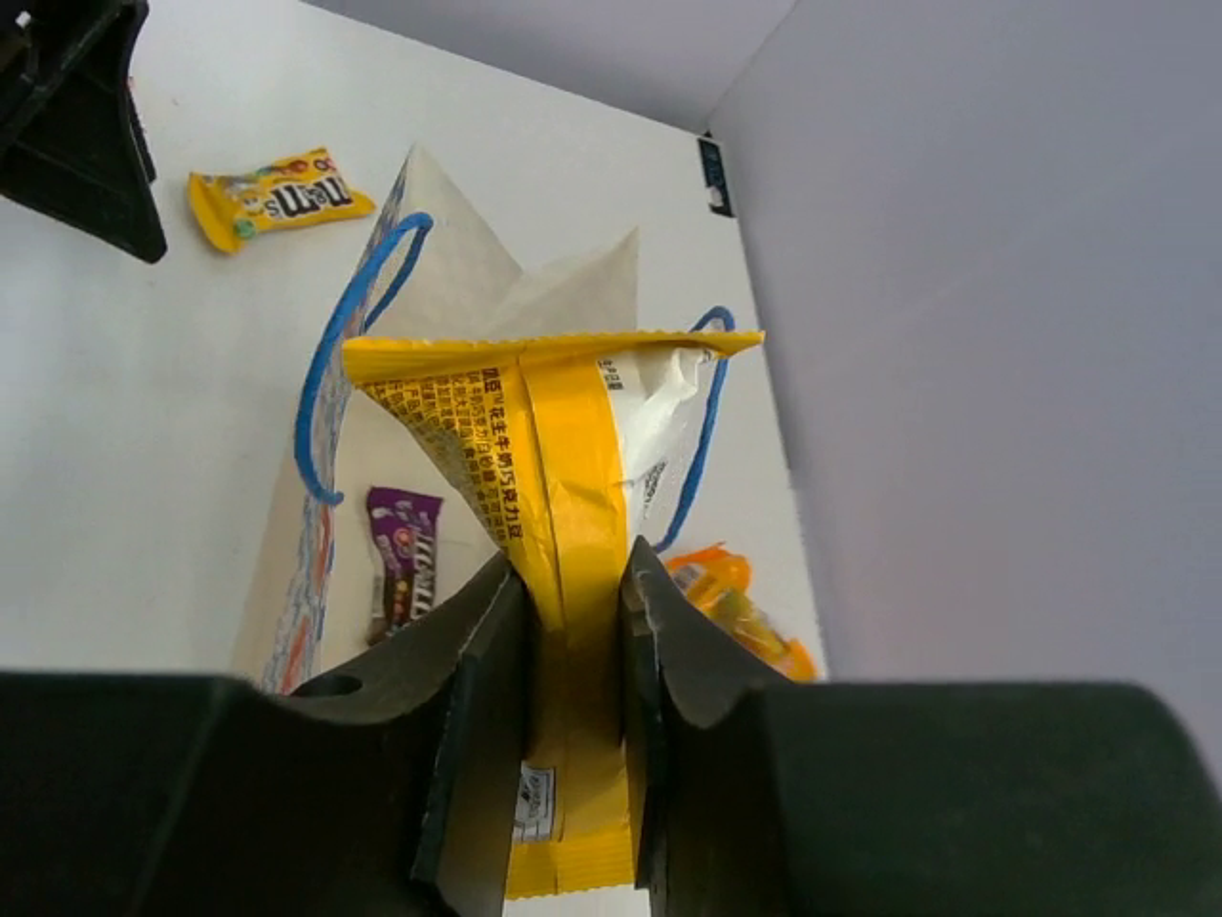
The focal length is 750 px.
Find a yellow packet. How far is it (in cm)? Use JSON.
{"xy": [294, 191], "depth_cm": 58.5}
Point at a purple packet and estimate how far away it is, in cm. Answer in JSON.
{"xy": [401, 514], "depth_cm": 53.4}
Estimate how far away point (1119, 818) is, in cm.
3.1
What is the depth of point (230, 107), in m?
0.607
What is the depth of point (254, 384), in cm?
53.7
